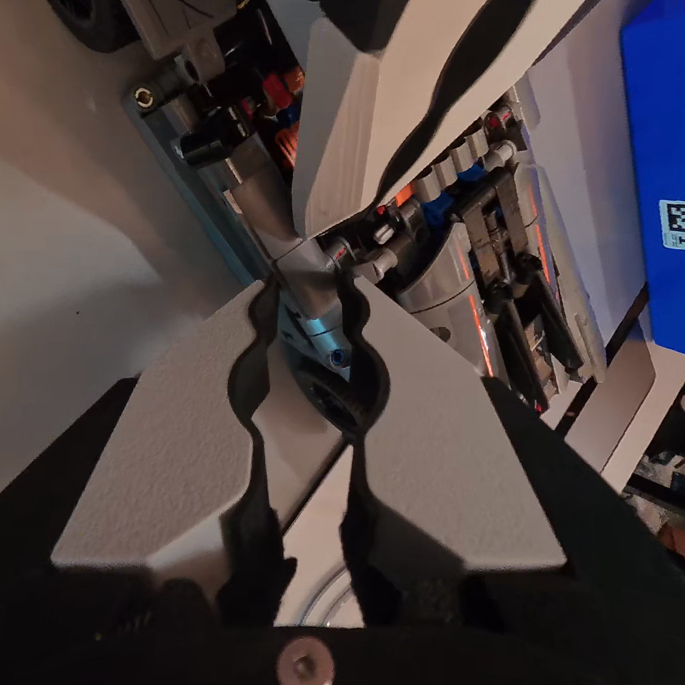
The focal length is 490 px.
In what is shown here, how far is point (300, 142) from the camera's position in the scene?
0.11 metres

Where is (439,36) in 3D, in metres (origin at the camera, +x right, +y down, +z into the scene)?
(0.016, -0.052, 0.084)

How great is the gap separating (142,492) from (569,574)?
2.30 inches

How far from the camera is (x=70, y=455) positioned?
0.07m

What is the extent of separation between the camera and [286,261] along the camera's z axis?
14.3 cm

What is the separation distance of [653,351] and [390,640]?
48.5cm

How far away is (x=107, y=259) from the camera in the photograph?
15.5cm

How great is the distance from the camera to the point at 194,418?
0.272ft

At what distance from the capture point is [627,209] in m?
0.36

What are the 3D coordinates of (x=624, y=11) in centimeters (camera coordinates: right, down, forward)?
(16.1, -19.3, 29.2)

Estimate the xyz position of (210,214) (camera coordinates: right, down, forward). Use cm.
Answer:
(-4.3, -4.1, 15.3)

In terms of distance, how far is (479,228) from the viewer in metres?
0.15

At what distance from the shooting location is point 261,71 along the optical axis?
0.417 feet

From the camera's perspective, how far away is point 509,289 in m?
0.17
